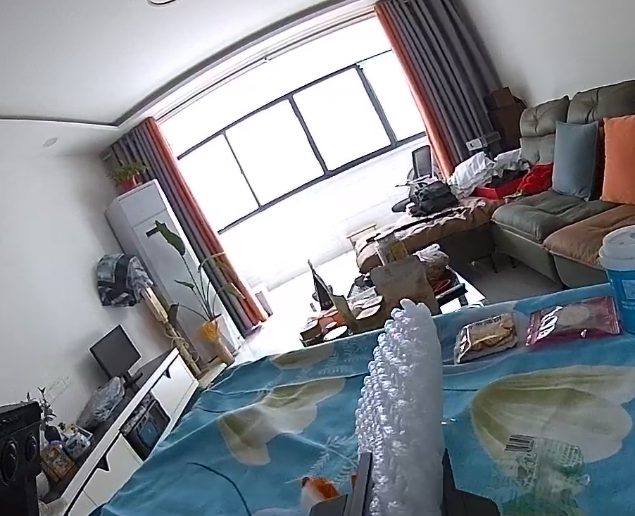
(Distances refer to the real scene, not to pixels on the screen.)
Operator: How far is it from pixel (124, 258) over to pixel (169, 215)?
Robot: About 0.59 metres.
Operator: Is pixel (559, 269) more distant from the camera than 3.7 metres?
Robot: no
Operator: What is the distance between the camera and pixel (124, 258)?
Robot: 3.29 metres or so.
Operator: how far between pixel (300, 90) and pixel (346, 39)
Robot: Somewhere around 0.79 metres.
